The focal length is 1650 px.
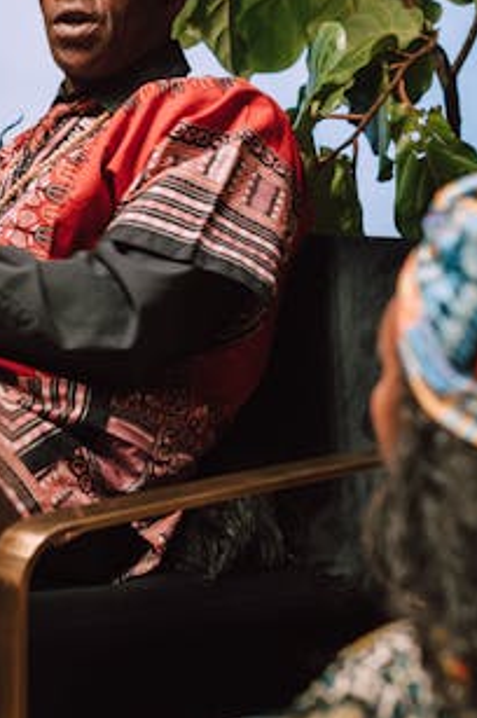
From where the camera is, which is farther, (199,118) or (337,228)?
(337,228)

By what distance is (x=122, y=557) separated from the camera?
1961 millimetres

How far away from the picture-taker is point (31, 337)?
6.17 ft

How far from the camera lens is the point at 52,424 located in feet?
6.44

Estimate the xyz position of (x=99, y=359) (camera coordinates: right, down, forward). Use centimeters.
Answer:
(-16, 0, 189)

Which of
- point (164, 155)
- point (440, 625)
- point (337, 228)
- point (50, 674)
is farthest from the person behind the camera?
point (337, 228)

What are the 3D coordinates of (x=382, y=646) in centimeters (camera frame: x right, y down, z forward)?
(7, 13, 77)

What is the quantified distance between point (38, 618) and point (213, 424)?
1.41ft

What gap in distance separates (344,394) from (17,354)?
42 cm

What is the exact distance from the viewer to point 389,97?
107 inches

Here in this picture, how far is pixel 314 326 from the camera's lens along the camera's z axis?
82.6 inches

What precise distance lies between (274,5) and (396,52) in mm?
249

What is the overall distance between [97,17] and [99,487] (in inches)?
25.7

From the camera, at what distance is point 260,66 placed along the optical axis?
114 inches

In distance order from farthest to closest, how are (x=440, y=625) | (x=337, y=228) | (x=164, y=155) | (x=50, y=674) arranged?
(x=337, y=228), (x=164, y=155), (x=50, y=674), (x=440, y=625)

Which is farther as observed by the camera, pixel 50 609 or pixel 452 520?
pixel 50 609

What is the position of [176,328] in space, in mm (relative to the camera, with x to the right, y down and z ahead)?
(-71, -35, 1904)

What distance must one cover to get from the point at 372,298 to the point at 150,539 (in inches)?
15.7

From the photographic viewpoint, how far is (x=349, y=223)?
2730mm

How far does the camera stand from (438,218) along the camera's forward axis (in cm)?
77

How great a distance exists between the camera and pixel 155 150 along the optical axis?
202 cm

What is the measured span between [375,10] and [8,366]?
107cm
